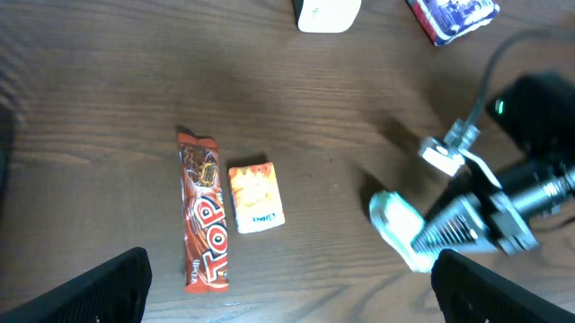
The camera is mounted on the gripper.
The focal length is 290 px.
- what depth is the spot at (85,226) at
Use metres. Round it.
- Around 0.31 m
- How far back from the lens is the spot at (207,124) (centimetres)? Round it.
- Around 37 cm
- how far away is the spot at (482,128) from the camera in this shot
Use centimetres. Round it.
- Around 50 cm
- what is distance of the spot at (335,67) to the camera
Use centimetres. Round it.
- Around 45 cm
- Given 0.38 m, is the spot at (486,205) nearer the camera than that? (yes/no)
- Yes
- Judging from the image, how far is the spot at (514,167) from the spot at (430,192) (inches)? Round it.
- Around 6 in
